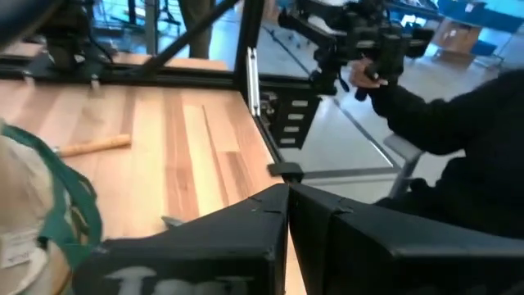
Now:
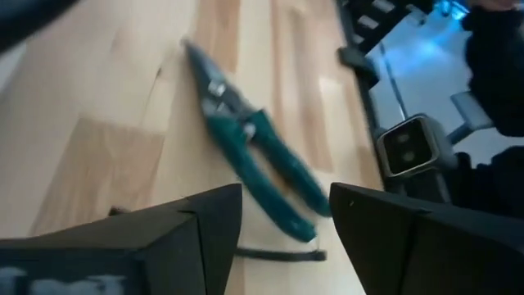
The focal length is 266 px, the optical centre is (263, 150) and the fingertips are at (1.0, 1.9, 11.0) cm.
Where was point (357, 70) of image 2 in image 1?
[284, 175]
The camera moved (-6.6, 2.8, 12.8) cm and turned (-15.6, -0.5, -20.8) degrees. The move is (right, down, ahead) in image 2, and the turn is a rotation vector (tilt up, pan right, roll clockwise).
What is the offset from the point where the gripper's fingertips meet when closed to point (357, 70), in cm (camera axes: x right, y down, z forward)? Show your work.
In image 1: (284, 175)
Lens distortion: small
Corrected for the turn = (284, 175) rotated by (15.6, 0.5, 20.8) degrees = (289, 110)
Disparity in x = 289 - 357 = -68 px
Pixels from centre = 289 - 263 = 26 px
Depth = (focal length × move right - pixels from centre × move ahead) / disparity = (266 × (-6.6) - 26 × 12.8) / (-68) = (-1755.6 - 332.8) / (-68) = -2088.4 / (-68) = 30.7 cm
Right of the camera = (x - centre x) × depth / focal length = (357 - 263) × 30.7 / 266 = 10.8 cm
Down from the camera = (y - centre y) × depth / focal length = (70 - 150) × 30.7 / 266 = -9.2 cm
From the fingertips = (right, down, depth) - fingertips = (10.8, -9.2, 30.7) - (1.0, 1.9, 11.0) = (9.8, -11.1, 19.7) cm
Between the fingers? no
